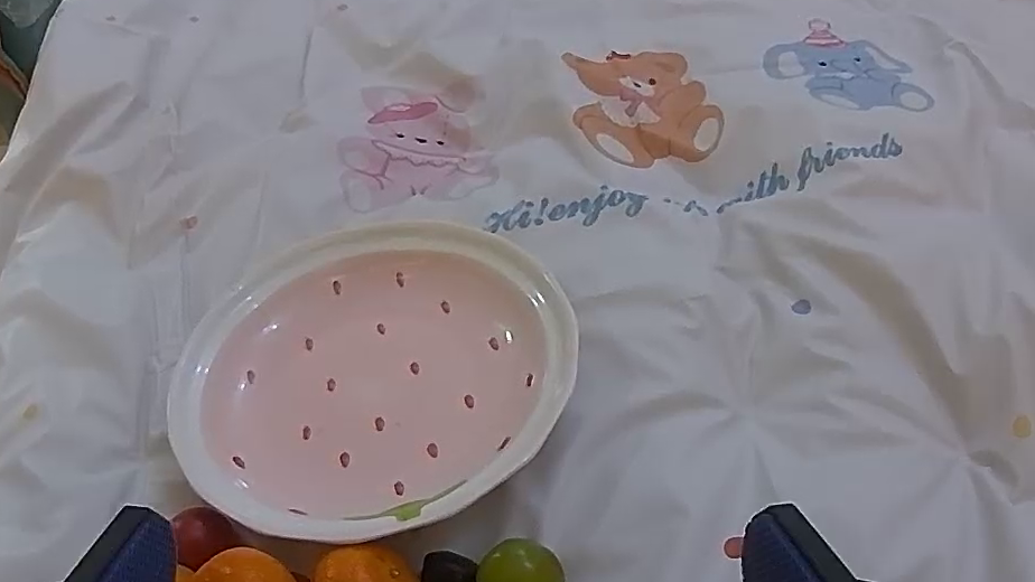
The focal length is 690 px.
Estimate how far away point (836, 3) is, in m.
0.49
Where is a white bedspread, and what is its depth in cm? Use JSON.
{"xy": [987, 291], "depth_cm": 26.8}
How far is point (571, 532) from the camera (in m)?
0.26
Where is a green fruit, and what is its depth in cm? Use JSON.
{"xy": [520, 579], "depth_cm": 23.6}
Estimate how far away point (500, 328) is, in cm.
35.1
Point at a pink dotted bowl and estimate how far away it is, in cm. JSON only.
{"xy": [359, 392], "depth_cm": 34.0}
